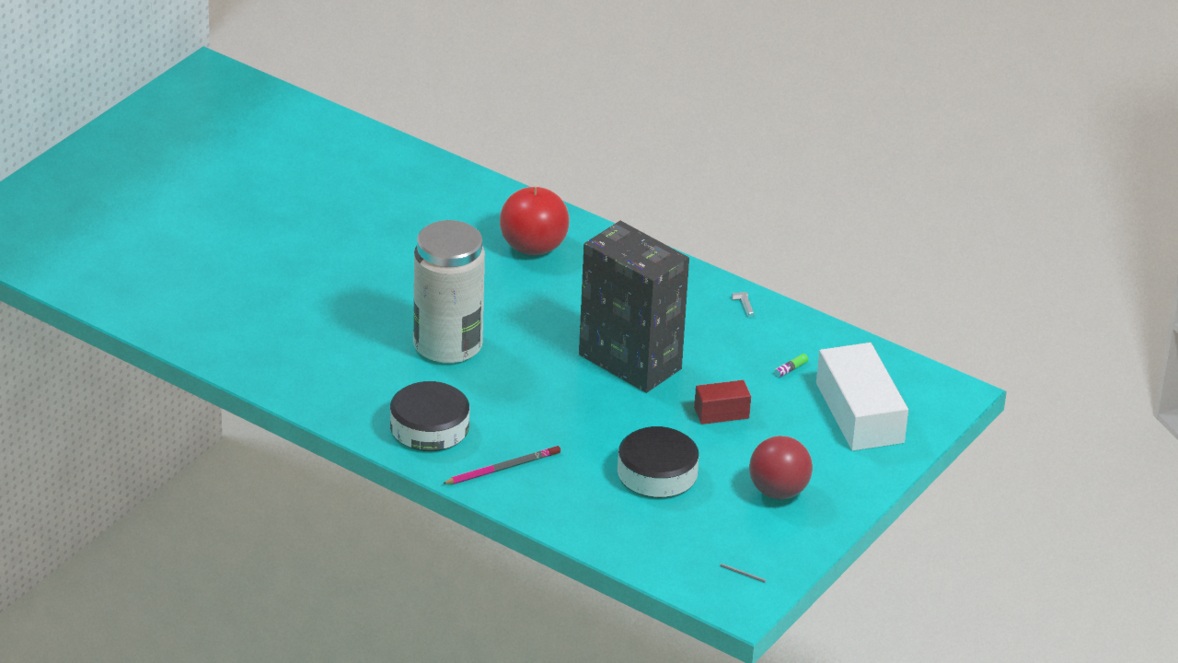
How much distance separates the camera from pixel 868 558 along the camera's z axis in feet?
15.106

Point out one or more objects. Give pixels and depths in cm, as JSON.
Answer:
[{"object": "block", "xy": [722, 401], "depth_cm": 378.7}, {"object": "pencil", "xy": [503, 465], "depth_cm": 372.2}]

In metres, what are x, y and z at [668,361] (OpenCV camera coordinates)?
(0.087, 0.033, 3.846)

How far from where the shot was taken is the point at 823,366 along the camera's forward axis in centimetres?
383.1

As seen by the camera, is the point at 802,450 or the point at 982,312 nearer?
the point at 802,450

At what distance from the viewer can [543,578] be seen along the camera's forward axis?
4548mm

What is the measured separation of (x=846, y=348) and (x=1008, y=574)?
33.51 inches

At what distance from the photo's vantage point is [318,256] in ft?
13.184

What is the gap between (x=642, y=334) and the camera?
3.798 metres

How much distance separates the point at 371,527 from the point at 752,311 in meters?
0.859

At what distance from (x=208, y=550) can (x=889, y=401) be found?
116.3 centimetres

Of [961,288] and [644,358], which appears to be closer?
[644,358]

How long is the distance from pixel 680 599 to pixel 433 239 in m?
0.508

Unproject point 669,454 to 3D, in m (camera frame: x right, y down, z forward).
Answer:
(0.085, 0.129, 3.702)

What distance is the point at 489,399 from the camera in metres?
3.821

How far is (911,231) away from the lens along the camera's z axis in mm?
5197

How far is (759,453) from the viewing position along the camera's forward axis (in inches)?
144.73

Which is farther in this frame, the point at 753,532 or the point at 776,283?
the point at 776,283
